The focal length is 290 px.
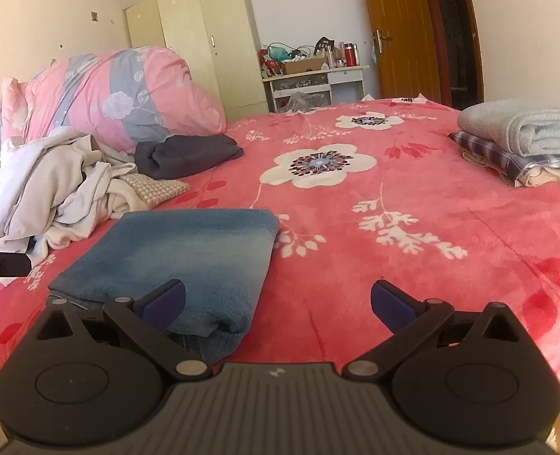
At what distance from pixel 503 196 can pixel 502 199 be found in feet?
0.04

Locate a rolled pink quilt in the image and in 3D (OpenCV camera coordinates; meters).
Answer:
[116,92], at (-0.578, -0.470, 0.833)

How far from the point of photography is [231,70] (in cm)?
204.1

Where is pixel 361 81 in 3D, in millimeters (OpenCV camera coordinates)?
(661, -1165, 2075)

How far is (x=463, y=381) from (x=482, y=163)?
56.5 cm

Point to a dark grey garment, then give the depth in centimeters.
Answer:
(186,154), 74.4 centimeters

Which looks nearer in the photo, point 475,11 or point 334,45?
point 475,11

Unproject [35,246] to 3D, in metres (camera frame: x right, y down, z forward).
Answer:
(-0.530, 0.050, 0.468)

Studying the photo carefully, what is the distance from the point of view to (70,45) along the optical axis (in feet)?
4.11

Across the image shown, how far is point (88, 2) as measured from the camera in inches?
51.36

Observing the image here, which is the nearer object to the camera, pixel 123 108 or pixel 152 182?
pixel 152 182

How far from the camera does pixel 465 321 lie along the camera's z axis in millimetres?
76

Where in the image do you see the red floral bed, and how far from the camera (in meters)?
[389, 193], 0.426 meters

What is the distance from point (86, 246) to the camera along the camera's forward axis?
0.47m

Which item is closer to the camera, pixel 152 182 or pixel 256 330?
pixel 256 330

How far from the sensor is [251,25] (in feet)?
6.38

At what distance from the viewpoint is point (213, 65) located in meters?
2.02

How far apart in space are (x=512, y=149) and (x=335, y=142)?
1.491 ft

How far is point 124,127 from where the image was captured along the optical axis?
2.835ft

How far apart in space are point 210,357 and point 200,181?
53.3 cm

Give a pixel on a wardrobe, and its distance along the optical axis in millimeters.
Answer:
(198,49), 1940 millimeters
